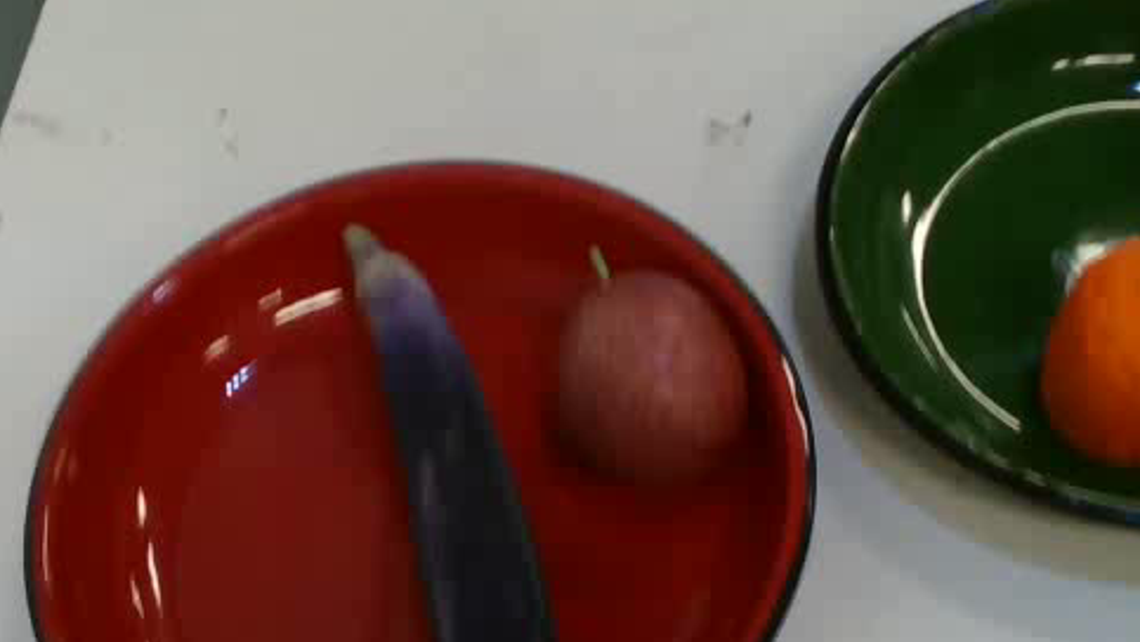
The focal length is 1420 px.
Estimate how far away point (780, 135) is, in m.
0.530
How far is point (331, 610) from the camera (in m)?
0.456
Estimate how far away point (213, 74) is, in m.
0.577
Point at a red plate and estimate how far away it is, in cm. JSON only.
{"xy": [227, 605], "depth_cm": 46.0}
